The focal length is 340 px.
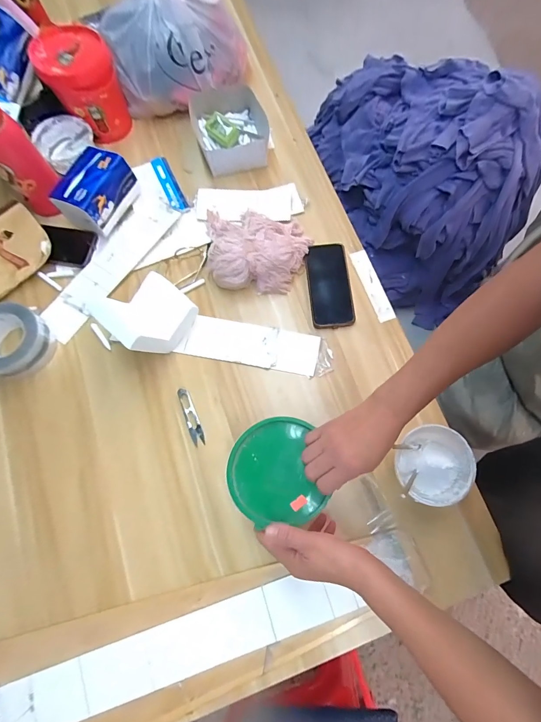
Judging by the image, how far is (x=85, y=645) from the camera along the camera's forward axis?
0.470 metres

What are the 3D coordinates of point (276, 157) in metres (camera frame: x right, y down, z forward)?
(0.026, -0.427, 0.796)

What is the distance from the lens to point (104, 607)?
491 mm

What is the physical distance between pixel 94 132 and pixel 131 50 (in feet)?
0.570

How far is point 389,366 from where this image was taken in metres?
0.576

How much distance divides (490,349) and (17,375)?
723 mm

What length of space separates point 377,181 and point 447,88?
298 mm

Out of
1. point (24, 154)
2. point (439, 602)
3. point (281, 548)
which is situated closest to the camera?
point (281, 548)

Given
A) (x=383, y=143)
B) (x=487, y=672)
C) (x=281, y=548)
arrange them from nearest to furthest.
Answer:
(x=487, y=672), (x=281, y=548), (x=383, y=143)

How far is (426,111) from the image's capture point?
1.074m

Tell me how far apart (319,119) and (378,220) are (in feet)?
2.039

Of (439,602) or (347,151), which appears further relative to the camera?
(347,151)

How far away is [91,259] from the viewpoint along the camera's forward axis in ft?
2.385

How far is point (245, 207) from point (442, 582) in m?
0.758

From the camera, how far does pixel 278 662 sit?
0.441m

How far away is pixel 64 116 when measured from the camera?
80.1 centimetres

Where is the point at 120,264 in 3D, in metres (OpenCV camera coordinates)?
(-0.275, -0.174, 0.716)

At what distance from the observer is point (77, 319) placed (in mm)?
676

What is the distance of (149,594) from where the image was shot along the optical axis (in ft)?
1.605

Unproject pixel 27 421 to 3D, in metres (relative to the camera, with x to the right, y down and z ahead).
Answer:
(-0.392, 0.108, 0.607)

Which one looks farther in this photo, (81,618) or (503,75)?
(503,75)

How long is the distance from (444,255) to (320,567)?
117.9 cm

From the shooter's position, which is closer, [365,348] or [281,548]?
[281,548]
